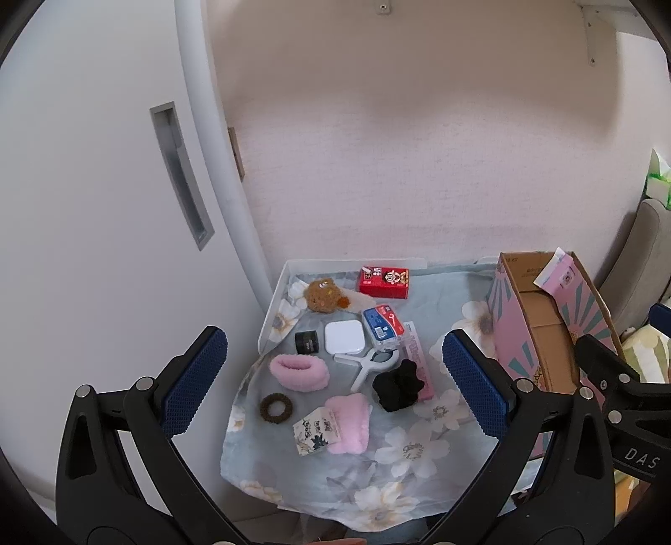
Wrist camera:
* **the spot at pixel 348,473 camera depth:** 25.4 centimetres
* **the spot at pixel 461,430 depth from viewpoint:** 26.9 centimetres
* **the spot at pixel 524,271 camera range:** 38.7 centimetres
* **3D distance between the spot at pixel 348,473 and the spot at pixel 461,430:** 15.7 centimetres
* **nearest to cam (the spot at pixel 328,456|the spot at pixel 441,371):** The spot at pixel 328,456
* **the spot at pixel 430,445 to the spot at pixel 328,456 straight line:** 13.3 centimetres
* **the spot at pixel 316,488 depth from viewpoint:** 24.1 centimetres
